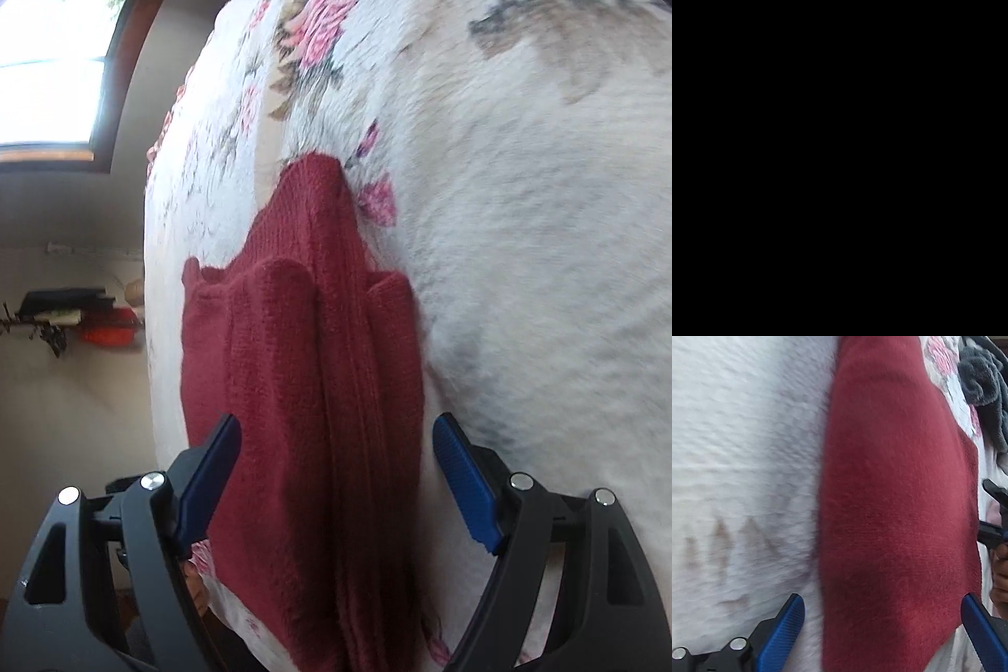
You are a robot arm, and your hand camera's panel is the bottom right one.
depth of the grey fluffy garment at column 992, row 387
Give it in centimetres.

44.8 cm

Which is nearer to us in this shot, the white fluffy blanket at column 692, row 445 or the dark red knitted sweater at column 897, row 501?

The white fluffy blanket

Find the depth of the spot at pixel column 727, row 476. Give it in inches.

3.6 in

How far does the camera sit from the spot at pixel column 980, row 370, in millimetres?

436 mm

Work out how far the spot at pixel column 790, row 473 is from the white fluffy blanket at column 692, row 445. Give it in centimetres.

5.2 cm

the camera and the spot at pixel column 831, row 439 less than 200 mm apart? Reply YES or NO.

YES

